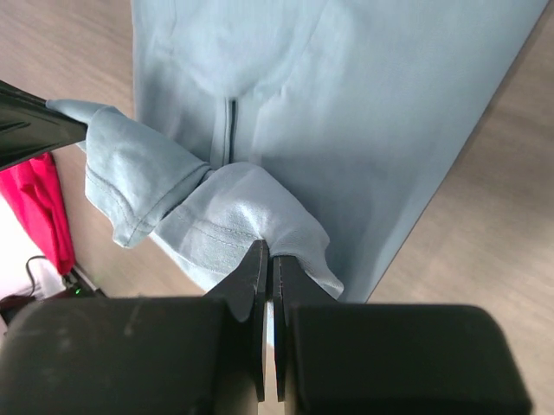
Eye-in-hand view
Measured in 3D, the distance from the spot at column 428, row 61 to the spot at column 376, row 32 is 0.03 m.
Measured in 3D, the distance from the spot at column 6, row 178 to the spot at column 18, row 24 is 0.29 m.
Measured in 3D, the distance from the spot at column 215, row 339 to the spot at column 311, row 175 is 0.18 m.
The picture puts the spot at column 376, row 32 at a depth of 0.16 m.
